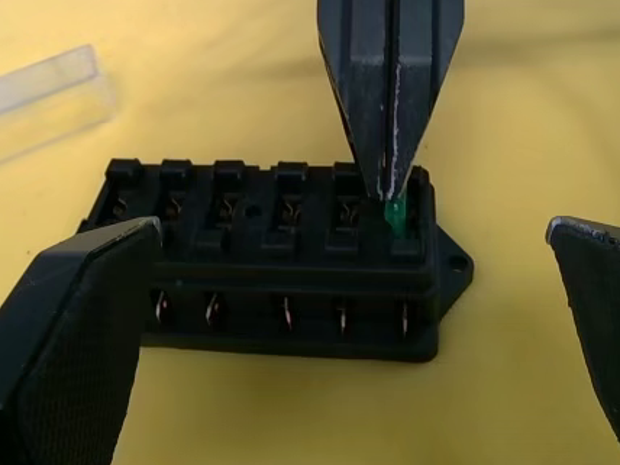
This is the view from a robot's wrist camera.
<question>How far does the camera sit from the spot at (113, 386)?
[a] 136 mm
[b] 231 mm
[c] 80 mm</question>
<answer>c</answer>
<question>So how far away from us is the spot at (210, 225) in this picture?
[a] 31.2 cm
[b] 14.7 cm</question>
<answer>b</answer>
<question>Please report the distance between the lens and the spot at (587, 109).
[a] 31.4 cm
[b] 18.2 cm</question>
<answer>b</answer>
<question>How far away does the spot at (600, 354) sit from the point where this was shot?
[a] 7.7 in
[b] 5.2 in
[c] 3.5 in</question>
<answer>c</answer>
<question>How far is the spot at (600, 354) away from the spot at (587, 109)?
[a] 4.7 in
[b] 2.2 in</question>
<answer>a</answer>
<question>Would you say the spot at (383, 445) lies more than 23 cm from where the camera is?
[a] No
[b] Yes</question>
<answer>a</answer>
